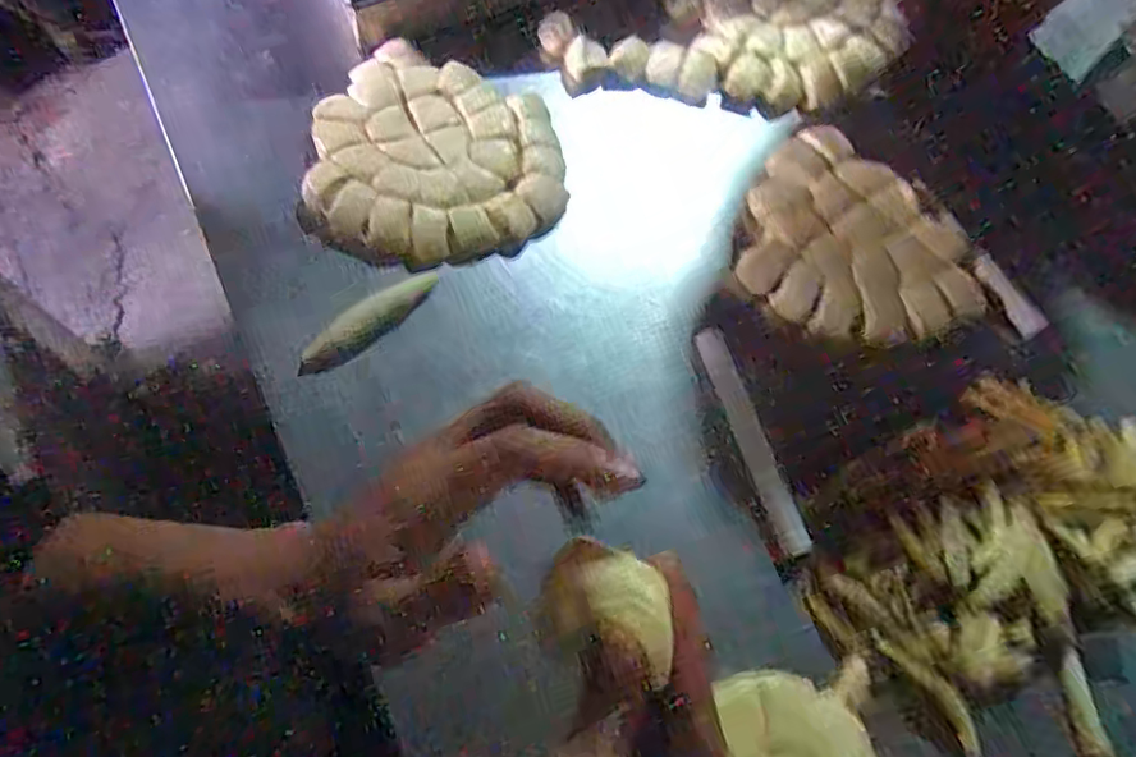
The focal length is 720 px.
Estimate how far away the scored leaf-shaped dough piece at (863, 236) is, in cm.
65.6
